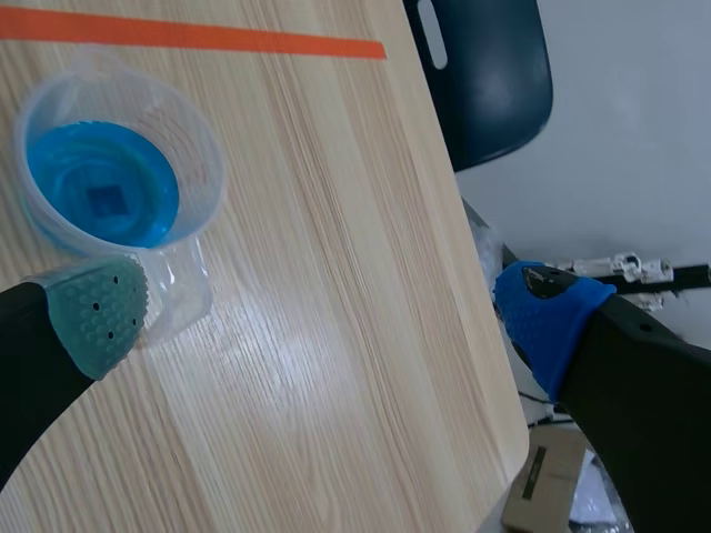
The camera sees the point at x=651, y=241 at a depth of 147.4 centimeters.
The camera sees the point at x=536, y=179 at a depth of 144.1 centimeters.
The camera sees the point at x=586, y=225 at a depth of 153.2 centimeters.
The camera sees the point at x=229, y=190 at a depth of 33.8 centimeters.
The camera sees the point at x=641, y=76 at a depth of 105.4 centimeters.
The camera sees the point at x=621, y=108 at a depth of 113.7 centimeters.
